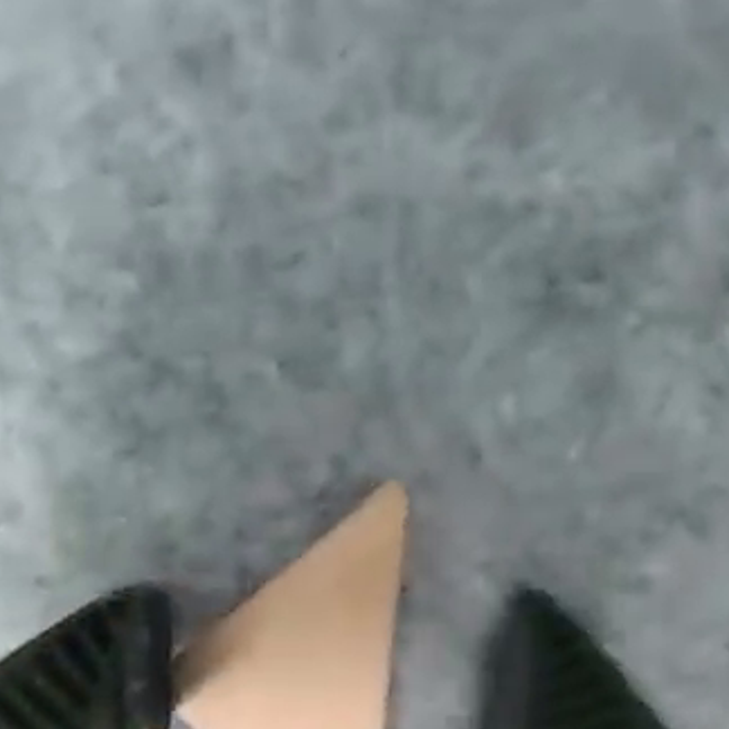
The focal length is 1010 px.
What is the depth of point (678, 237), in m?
0.10
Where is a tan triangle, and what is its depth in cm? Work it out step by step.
Pixel: (316, 687)
Opposite edges: (184, 652), (389, 673)
Apparent size = √((389 − 184)² + (673 − 652)²) = 206 px
Real size ≈ 2.3 cm
Distance = focal length × real size / apparent size = 1010 × 2.3 / 206 = 11.3 cm
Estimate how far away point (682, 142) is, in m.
0.09
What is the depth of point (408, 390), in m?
0.10
